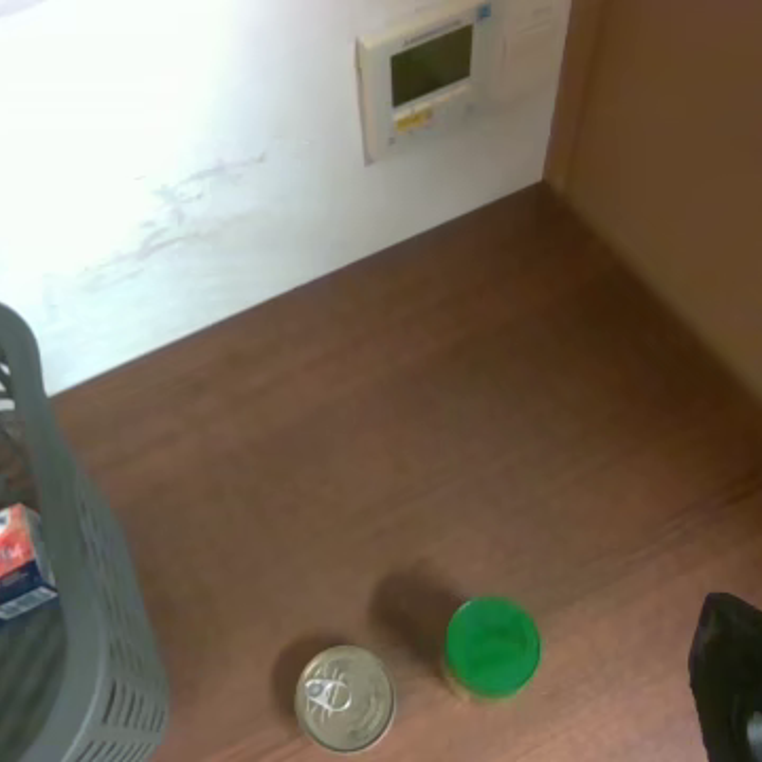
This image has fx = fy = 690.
- relative position of the green-lidded jar wrt fingertips in gripper coords
[A] left 4.0 in, up 11.4 in and forward 11.6 in [B] right 4.0 in, up 11.4 in and forward 11.6 in [C] left 4.0 in, down 11.4 in and forward 11.6 in [D] right 4.0 in, down 11.4 in and forward 11.6 in
- [D]
